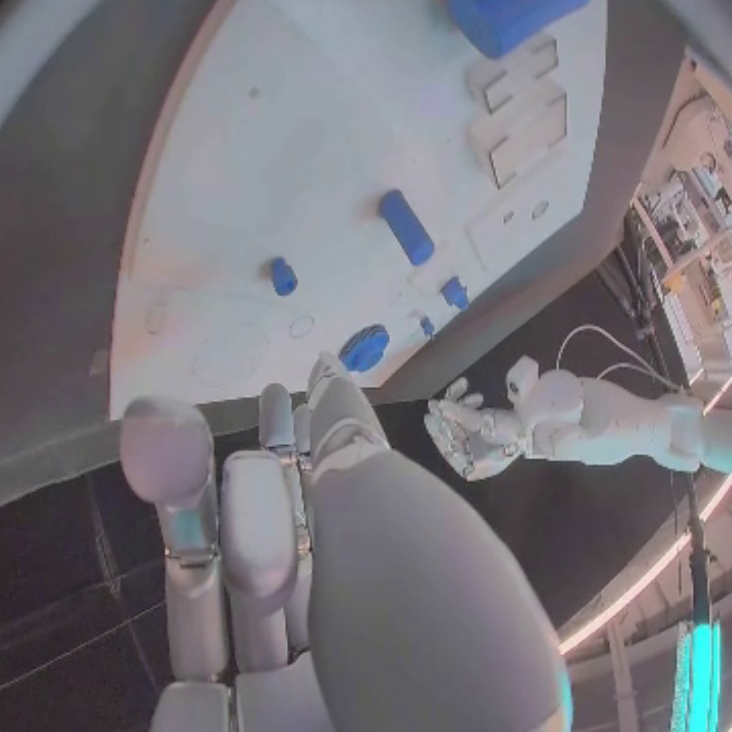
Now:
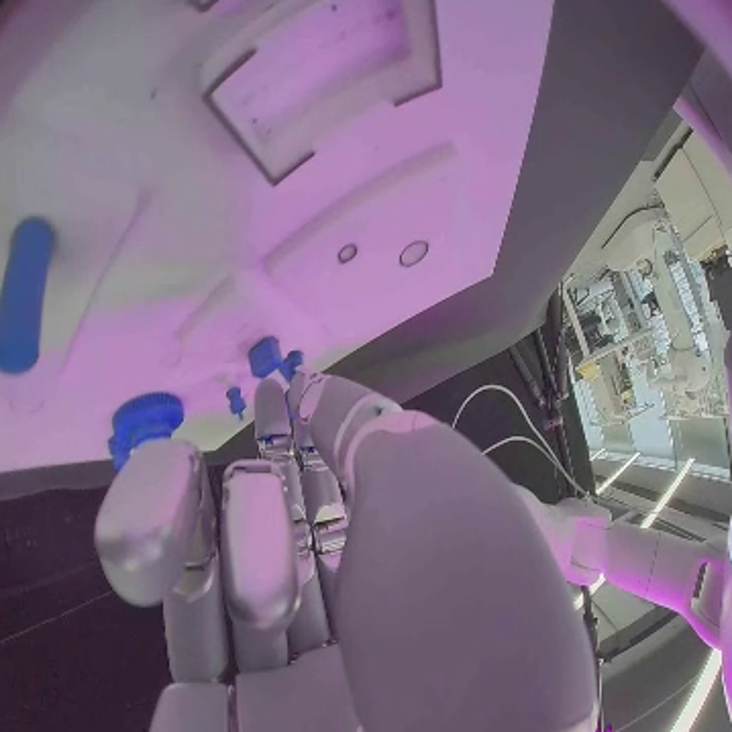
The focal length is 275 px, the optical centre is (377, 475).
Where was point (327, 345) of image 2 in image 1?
[482, 280]
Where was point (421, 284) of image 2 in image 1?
[540, 229]
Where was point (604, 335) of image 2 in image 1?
[685, 241]
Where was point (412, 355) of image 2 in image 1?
[526, 286]
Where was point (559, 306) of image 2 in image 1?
[634, 219]
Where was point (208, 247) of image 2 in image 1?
[445, 219]
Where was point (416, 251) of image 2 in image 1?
[541, 208]
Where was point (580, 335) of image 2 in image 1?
[660, 245]
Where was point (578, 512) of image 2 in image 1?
[673, 403]
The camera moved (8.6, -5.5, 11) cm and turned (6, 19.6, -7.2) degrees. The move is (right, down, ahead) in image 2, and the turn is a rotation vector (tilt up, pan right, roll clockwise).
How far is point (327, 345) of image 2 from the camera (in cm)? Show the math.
Same point in image 1: (482, 280)
Lens distortion: too large to triangulate
Depth by eye ≈ 24.2 cm
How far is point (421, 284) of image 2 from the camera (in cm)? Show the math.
Same point in image 1: (540, 229)
Lens distortion: too large to triangulate
Depth by eye ≈ 21.1 cm
